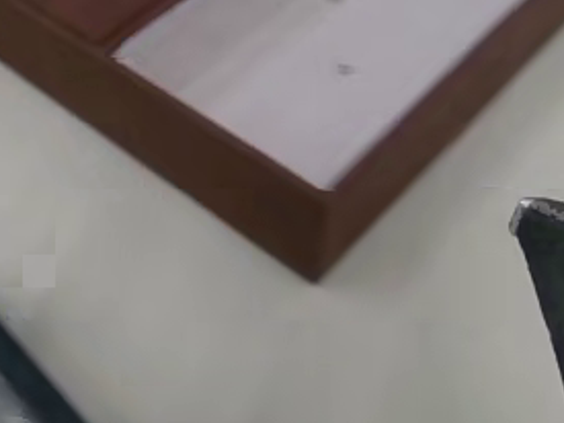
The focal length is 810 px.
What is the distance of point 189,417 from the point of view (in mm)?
153

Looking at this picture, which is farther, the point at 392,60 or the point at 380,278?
the point at 392,60

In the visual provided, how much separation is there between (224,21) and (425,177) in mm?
63

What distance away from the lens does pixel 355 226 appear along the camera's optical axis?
17.0 cm

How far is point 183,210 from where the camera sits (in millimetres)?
183

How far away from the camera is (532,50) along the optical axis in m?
0.209

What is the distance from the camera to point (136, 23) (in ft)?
0.592

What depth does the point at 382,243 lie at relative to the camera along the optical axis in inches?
7.02

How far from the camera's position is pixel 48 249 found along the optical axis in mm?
178

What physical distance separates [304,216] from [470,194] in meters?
0.050

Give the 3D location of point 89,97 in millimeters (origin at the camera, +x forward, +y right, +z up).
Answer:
(188, -46, 27)

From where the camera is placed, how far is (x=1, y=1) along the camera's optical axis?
0.188 m

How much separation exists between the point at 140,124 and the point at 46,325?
49 mm

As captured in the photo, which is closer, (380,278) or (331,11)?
(380,278)

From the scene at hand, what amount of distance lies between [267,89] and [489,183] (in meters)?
0.057

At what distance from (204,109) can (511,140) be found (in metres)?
0.074

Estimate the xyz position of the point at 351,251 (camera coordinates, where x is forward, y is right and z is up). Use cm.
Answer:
(17.7, 1.4, -0.8)

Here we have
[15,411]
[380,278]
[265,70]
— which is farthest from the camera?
[265,70]

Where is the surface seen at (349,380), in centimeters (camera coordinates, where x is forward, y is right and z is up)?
(15.9, 1.2, -3.2)

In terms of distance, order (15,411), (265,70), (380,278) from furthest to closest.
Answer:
(265,70)
(380,278)
(15,411)

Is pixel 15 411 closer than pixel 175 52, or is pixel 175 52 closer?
pixel 15 411

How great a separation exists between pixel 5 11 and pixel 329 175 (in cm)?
8.9

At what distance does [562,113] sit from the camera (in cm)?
20.3
